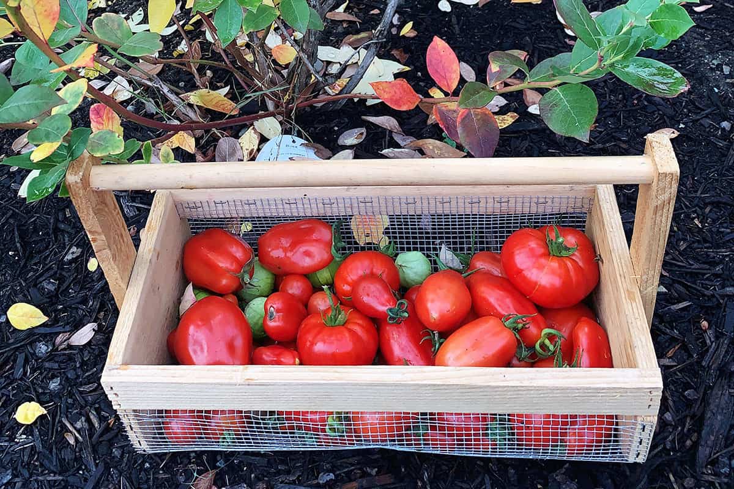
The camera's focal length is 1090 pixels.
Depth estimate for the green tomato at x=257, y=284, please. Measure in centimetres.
101.7 centimetres.
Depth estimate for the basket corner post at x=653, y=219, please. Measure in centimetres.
84.9 centimetres.
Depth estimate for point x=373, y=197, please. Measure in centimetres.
101.6 centimetres.
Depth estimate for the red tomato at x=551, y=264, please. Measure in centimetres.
92.8 centimetres.
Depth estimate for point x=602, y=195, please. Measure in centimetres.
97.1 centimetres.
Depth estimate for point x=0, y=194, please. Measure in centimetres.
124.2 centimetres.
